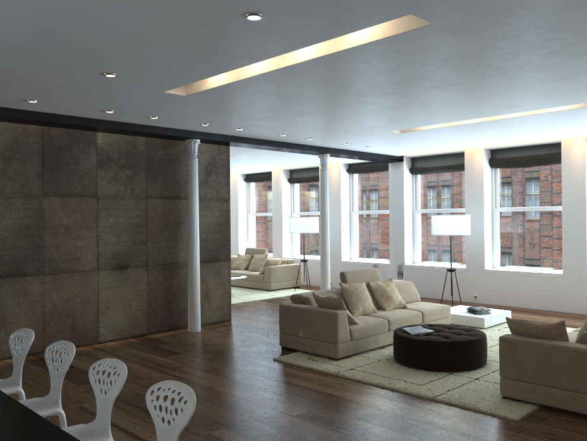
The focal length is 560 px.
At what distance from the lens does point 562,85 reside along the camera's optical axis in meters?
5.61

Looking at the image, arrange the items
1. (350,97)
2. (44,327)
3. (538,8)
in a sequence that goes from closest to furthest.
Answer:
1. (538,8)
2. (350,97)
3. (44,327)

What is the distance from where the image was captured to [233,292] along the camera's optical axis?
1281 cm

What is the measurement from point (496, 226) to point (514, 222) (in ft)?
1.22

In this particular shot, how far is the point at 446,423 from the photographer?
4565 mm

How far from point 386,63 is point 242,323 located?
550 centimetres

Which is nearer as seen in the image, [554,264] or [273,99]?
[273,99]

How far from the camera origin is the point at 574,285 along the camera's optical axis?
9577 mm

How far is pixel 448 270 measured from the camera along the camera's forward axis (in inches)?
402

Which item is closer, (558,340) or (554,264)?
(558,340)

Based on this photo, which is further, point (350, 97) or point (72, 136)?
point (72, 136)

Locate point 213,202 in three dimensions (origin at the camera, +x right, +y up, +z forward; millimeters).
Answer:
(-1285, 286, 9061)

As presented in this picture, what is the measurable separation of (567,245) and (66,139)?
8192 millimetres

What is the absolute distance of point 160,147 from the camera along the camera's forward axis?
8.39 m

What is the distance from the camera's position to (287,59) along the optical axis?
4838 millimetres

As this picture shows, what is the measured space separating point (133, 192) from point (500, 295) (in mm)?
6908

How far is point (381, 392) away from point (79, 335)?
4268mm

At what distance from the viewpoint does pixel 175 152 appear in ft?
28.1

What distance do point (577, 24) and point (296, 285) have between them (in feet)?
33.8

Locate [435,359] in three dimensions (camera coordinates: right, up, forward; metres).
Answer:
(1.52, -1.49, 6.01)

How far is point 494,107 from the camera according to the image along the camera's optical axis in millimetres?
6711

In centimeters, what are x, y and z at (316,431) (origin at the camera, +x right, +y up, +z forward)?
(18, -166, 443)

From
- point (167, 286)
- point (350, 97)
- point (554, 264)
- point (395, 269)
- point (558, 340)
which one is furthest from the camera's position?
point (395, 269)
